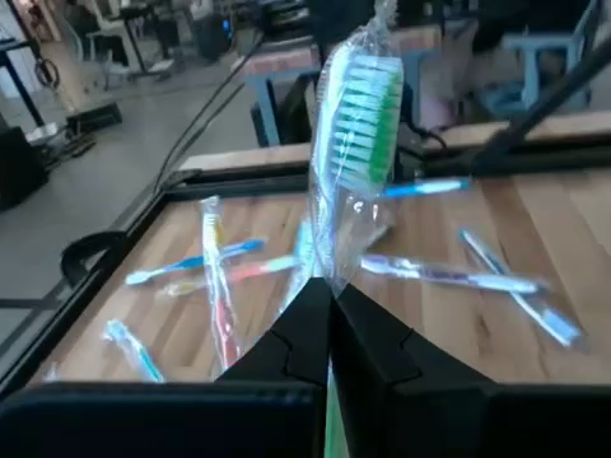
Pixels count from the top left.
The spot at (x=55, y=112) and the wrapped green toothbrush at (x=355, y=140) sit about 508.2 cm from each other.
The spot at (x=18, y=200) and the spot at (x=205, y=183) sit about 315.9 cm from each other.
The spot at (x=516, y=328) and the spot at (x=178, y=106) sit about 462.5 cm from each other.
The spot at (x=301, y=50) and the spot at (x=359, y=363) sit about 164.6 cm from each other.
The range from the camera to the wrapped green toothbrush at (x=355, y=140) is 11.1 cm.
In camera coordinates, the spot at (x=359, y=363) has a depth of 7.4 cm.
